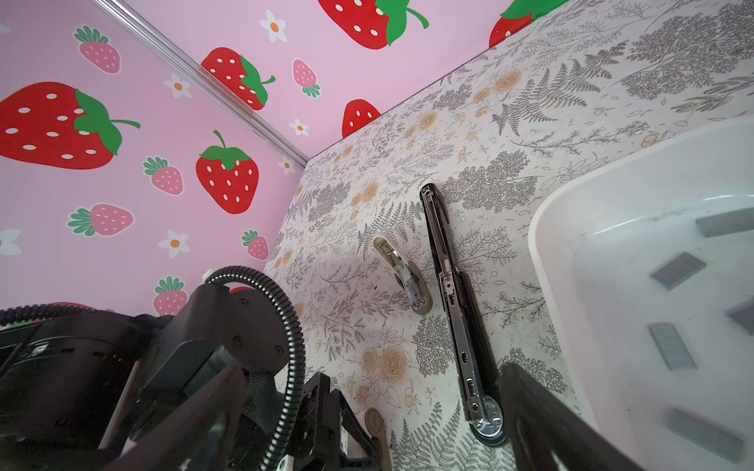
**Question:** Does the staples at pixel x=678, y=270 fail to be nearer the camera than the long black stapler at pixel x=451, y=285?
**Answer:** no

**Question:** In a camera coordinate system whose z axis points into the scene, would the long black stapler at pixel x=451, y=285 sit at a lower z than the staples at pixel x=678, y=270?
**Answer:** no

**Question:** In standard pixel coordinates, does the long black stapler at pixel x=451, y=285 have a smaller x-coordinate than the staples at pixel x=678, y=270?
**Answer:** yes

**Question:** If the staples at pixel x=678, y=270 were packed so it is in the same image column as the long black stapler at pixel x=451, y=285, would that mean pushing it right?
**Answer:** no

